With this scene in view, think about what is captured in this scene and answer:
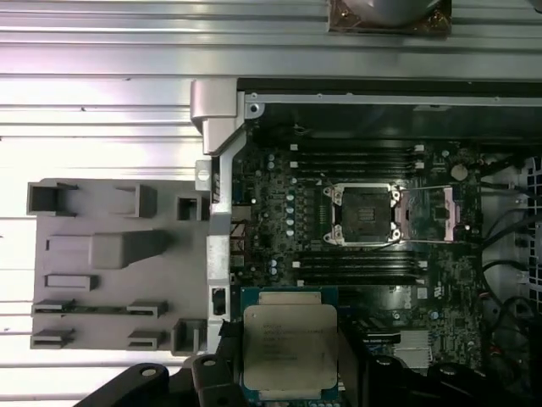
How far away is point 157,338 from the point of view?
1.266ft

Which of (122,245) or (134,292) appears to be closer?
(122,245)

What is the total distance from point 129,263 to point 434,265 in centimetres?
34.2

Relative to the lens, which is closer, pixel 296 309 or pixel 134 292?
pixel 296 309

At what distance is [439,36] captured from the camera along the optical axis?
43.6 centimetres

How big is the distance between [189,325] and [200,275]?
0.060m

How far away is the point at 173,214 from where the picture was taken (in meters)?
0.412

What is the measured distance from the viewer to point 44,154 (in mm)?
418

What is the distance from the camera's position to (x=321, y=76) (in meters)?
0.430

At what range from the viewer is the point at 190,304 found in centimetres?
40.9

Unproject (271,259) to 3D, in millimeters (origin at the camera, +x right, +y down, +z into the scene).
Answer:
(2, 60, 394)

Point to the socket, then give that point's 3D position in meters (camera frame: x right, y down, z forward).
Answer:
[363,214], at (0.113, 0.007, 0.402)

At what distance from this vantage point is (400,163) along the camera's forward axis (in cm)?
40.5

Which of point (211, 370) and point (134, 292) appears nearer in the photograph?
point (211, 370)

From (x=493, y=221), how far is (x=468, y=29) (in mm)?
254

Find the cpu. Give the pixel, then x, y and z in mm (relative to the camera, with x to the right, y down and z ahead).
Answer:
(290, 343), at (9, 62, 153)

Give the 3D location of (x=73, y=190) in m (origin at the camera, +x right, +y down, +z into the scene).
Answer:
(-0.242, -0.022, 0.411)

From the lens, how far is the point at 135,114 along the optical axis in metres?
0.422

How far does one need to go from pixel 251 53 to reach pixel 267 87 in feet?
0.667
